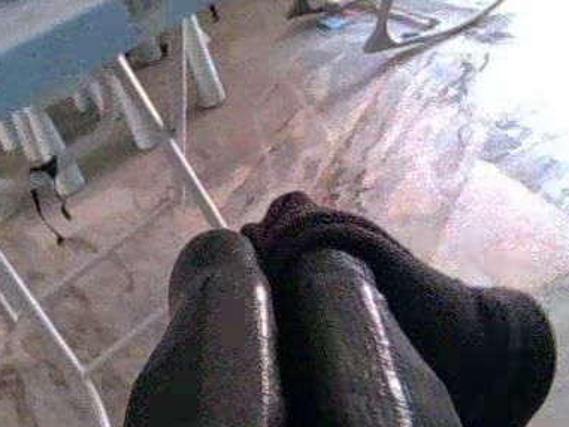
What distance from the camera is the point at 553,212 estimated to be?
1137 millimetres

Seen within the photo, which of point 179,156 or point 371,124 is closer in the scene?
point 179,156

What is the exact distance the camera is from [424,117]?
1414 millimetres

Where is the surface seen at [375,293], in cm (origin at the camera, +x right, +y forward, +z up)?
(1.1, 7.9, -1.0)

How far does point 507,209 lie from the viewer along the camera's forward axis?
1159 mm

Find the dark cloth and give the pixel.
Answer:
(445, 333)

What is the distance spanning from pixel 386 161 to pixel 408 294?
48.52 inches

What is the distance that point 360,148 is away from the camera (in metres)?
1.368

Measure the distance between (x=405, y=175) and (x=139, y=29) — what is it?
3.039 ft

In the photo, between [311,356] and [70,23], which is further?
[70,23]

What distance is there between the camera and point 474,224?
1.145 meters

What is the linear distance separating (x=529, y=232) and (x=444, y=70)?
1.897 feet

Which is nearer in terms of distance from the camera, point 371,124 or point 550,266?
point 550,266

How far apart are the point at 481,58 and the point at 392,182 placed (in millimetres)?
501

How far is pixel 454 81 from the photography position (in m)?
1.500

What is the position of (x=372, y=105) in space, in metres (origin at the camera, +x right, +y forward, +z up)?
(0.207, 1.485, 0.258)

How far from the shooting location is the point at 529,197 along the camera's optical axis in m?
1.173

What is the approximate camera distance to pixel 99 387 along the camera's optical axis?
100.8 cm
